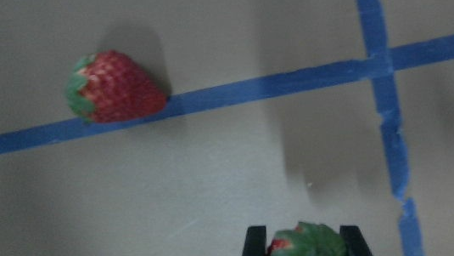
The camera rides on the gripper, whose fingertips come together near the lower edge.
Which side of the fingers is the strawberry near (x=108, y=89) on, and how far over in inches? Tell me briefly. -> 3.0 in to the left.
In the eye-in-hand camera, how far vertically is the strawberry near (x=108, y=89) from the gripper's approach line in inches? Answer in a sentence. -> Go 2.6 in up.
